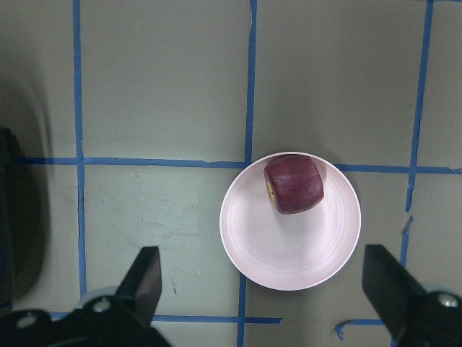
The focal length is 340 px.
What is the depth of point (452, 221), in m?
0.506
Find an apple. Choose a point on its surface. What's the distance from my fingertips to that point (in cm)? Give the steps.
Where the fingertips would meet: at (261, 254), depth ≈ 15.9 cm
Apple: at (292, 177), depth ≈ 41.7 cm
Forward = object depth - fingertip depth = 41.7 - 15.9 = 25.8 cm
Right of the fingertips ≈ 5.7 cm
Down from the fingertips ≈ -3.2 cm
Distance = √(forward² + right² + down²) = √(25.8² + 5.7² + (-3.2)²) = 26.6 cm
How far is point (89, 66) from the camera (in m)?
0.466
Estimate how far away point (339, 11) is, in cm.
46.2
